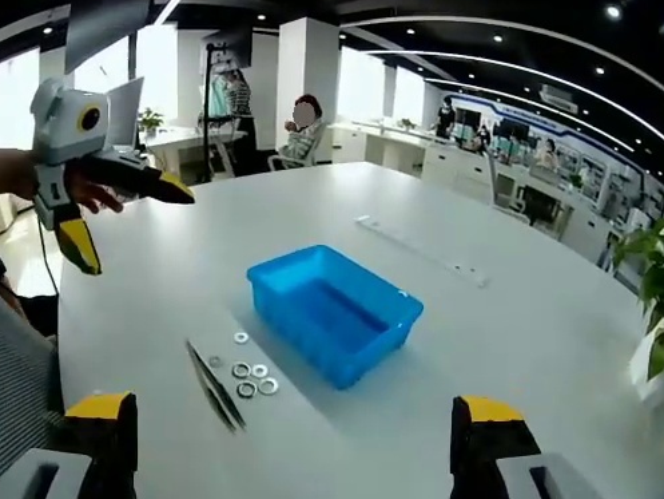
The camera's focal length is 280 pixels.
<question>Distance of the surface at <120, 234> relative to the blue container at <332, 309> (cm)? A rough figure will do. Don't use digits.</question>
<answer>forty-five centimetres</answer>
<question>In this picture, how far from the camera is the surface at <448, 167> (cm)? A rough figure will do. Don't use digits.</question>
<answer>two hundred forty-five centimetres</answer>
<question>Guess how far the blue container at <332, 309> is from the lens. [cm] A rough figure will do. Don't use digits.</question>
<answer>thirty-four centimetres</answer>
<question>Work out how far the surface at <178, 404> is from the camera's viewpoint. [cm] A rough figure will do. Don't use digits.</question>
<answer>twenty centimetres</answer>
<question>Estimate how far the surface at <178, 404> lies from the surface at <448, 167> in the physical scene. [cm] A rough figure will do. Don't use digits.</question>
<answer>two hundred seventy-three centimetres</answer>
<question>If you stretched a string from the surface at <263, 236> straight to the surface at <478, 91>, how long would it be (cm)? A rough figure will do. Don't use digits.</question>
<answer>six hundred sixty-one centimetres</answer>
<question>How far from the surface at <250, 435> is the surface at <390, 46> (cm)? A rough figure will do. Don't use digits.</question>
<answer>six hundred fourteen centimetres</answer>
